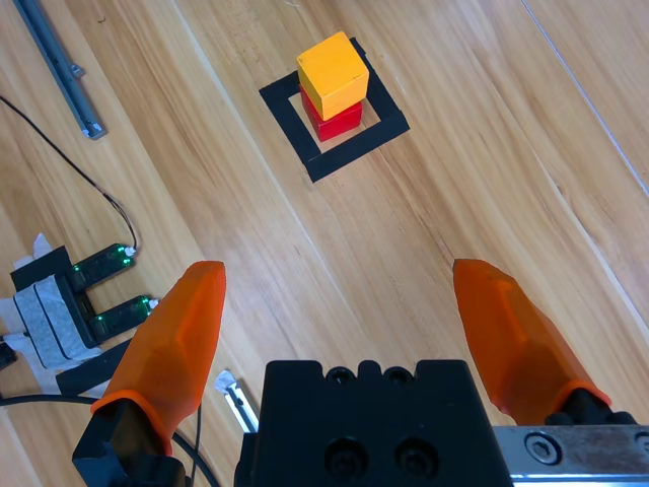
sensor-to-surface at <550, 412> distance ... 0.10 m
the surface at <424, 299> depth (from camera) ... 0.35 m
distance from the surface at <424, 299> to the surface at <550, 412> ... 0.26 m
camera depth of the surface at <606, 356> ... 0.35 m
depth order the surface at <408, 433> vs the surface at <198, 120> - farther ... The surface at <198, 120>
